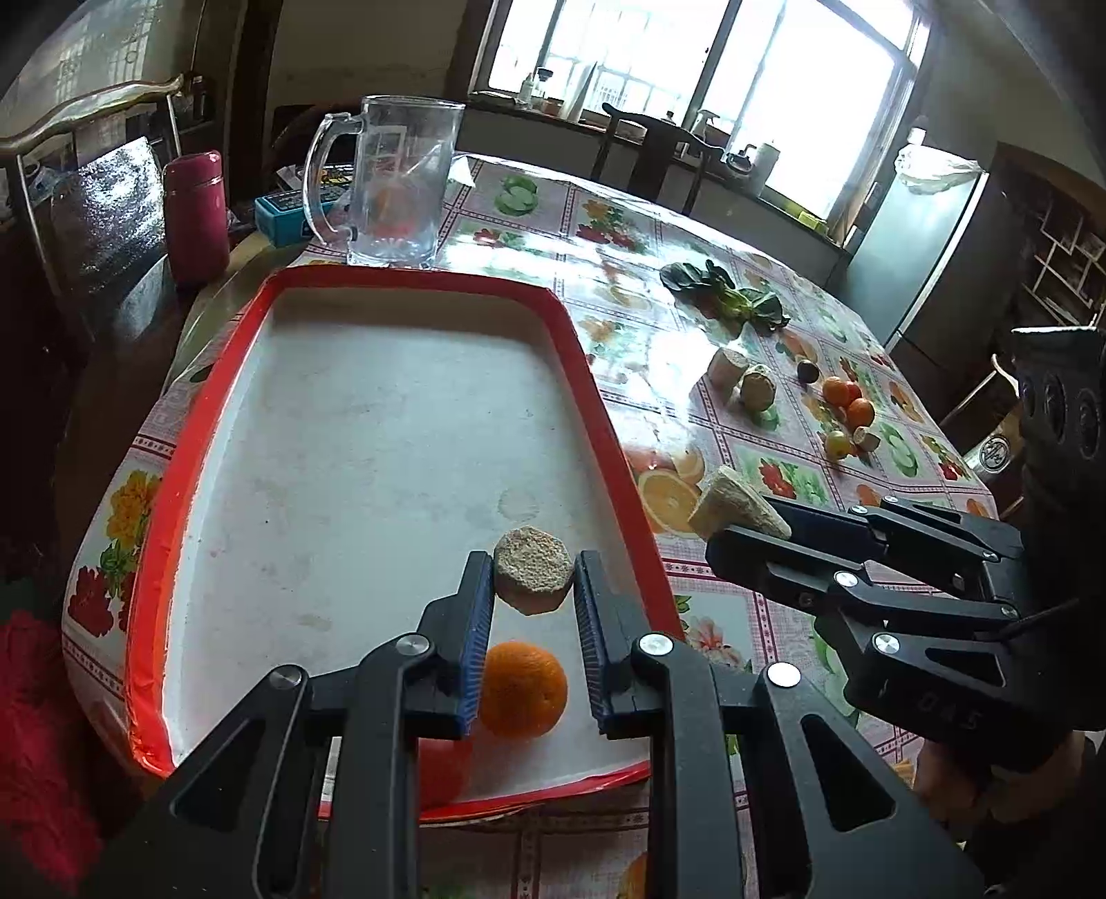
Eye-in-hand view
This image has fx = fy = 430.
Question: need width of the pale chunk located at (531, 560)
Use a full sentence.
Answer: The pale chunk located at (531, 560) is approximately 0.022 m in width.

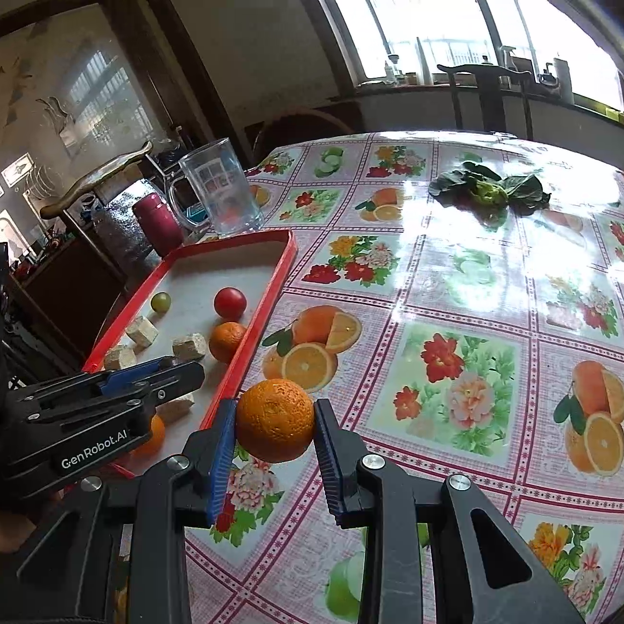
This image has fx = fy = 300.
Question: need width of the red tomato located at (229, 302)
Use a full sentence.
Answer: The red tomato located at (229, 302) is approximately 0.033 m in width.

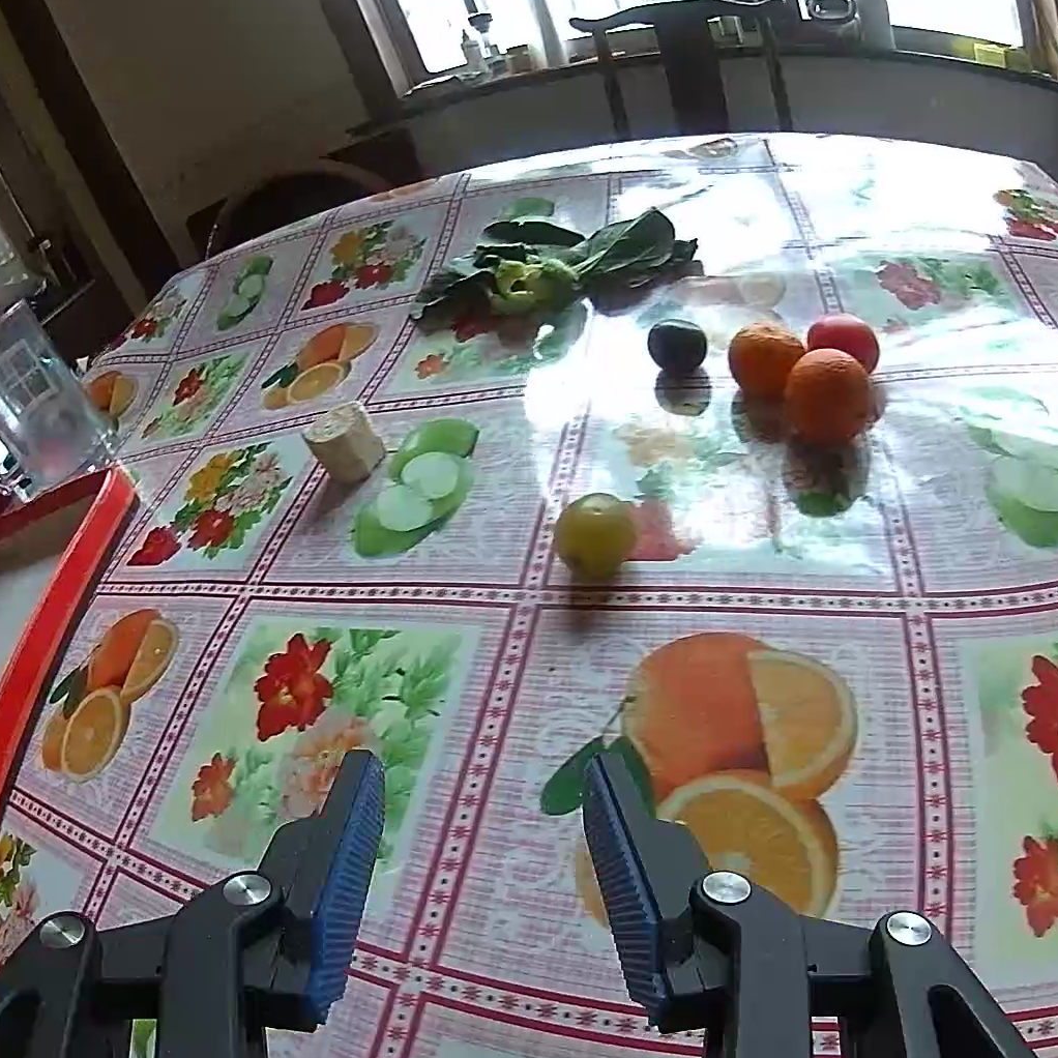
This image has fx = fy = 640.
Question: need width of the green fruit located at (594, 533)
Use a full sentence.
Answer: The green fruit located at (594, 533) is approximately 0.026 m in width.

